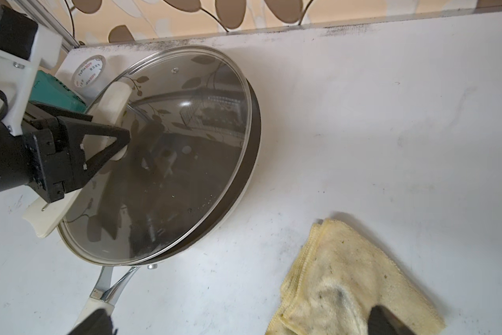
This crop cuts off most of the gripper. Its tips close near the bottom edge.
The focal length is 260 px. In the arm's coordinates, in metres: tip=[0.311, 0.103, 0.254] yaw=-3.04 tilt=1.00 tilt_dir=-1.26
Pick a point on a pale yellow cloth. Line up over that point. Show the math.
Pale yellow cloth: pixel (332, 298)
Spot straight below the gripper: (298, 330)
Offset right in the image ≈ 0.038 m
Offset up in the image ≈ 0.027 m
Image right, in the arm's axes = (cos(yaw), sin(yaw)) = (cos(-3.04), sin(-3.04)) = (-0.995, -0.101)
Image up, in the arm's axes = (-sin(yaw), cos(yaw)) = (0.101, -0.995)
Move = offset right × image right + offset up × image up = 0.038 × (-0.995, -0.101) + 0.027 × (0.101, -0.995) = (-0.035, -0.031) m
New position = tip + move = (0.311, 0.103) + (-0.035, -0.031) = (0.276, 0.072) m
Distance to move = √((-0.035)² + (-0.031)²) = 0.047 m
Lined up before the move (within 0.02 m)? 0.047 ≥ 0.02, so no
